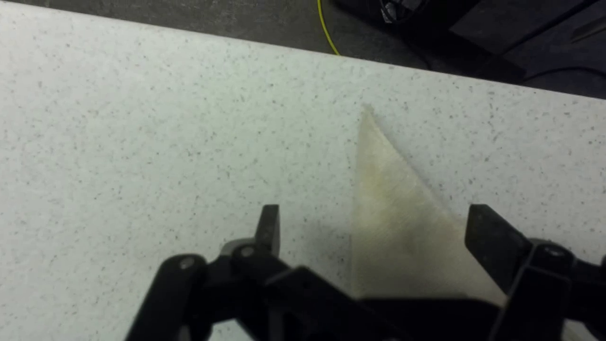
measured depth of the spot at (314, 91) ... 203 millimetres
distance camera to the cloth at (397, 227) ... 201 millimetres
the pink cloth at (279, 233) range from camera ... not in view
